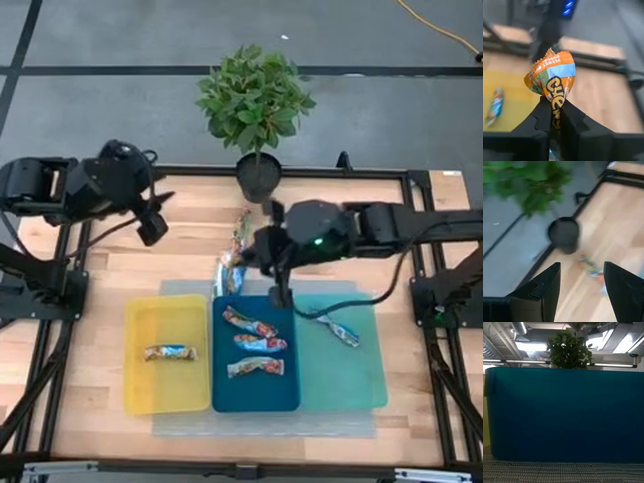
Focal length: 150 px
1. Work out whether the spot at pixel 619,84 or the spot at pixel 634,41 is the more distant one.
A. the spot at pixel 619,84 B. the spot at pixel 634,41
B
2. Compute the depth of the orange-brown granola bar at 552,73 in camera coordinates.
A. 435 millimeters B. 159 millimeters C. 263 millimeters D. 96 millimeters
D
3. Check whether the distance from the camera to the spot at pixel 532,85 exceeds 40 millimeters.
A. No B. Yes
B
4. How far apart are the orange-brown granola bar at 552,73 and the spot at pixel 634,41 in real space, point to point?
A. 2715 millimeters B. 1357 millimeters
A
5. Could you estimate how far the spot at pixel 514,107 is from the camera?
A. 834 millimeters B. 431 millimeters
B
6. Can you measure the spot at pixel 514,107 to the spot at pixel 484,39?
A. 584 millimeters B. 326 millimeters
B
7. how far away is the spot at pixel 484,39 from the camera in this shot
A. 983 millimeters B. 545 millimeters
B
